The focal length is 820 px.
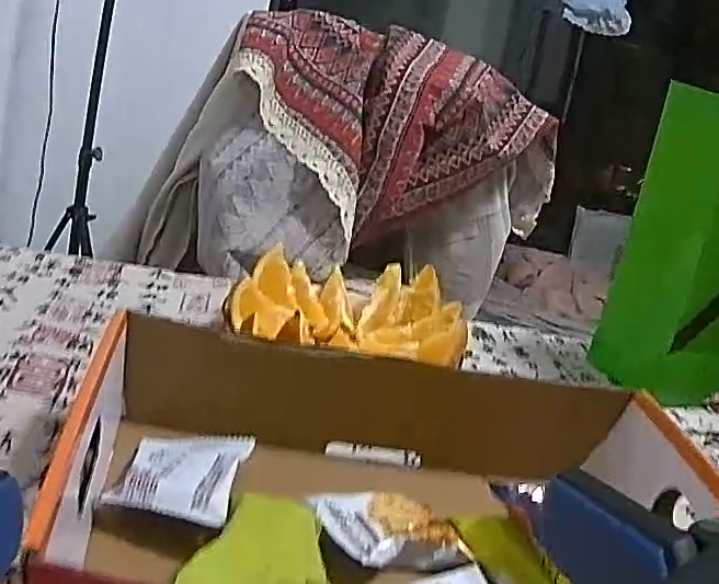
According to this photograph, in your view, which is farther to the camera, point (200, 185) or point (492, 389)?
point (200, 185)

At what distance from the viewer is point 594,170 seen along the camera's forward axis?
10.798 feet

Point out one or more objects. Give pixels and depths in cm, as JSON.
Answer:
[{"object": "red patterned cloth", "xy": [391, 116], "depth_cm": 117.8}]

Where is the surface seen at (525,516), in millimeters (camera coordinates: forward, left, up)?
(400, -85, -113)

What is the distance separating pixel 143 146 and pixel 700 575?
5.952ft

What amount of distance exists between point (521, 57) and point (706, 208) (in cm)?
155.6

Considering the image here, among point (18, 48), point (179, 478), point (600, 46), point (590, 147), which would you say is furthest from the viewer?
point (590, 147)

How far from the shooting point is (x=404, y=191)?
3.951ft

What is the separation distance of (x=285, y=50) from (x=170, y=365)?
0.872 m

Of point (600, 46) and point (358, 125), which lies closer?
point (358, 125)

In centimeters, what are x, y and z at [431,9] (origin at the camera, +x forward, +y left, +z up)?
(203.8, -19.4, 73.0)

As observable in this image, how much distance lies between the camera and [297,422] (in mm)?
477

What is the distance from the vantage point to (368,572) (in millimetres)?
379

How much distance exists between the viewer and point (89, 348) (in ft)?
1.770

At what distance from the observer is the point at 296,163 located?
116.8 centimetres

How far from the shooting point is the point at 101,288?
2.126ft

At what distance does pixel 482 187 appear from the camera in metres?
1.309

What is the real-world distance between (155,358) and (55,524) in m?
0.189
